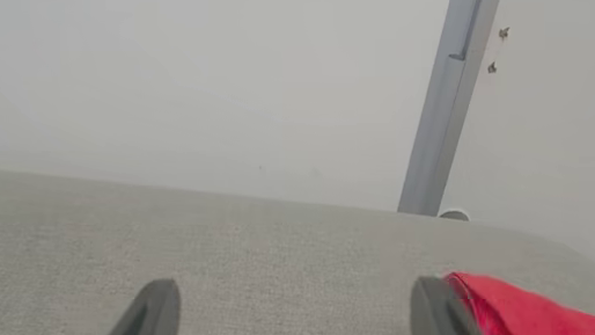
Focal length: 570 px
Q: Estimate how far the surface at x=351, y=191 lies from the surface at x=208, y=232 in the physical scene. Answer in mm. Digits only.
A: 308
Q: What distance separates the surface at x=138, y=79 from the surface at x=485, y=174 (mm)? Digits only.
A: 439
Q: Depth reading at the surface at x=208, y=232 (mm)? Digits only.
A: 395
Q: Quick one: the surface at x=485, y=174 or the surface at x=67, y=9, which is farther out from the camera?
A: surface at x=485, y=174
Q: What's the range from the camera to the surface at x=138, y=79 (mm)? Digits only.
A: 596
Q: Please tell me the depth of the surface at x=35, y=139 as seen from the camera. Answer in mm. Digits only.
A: 611
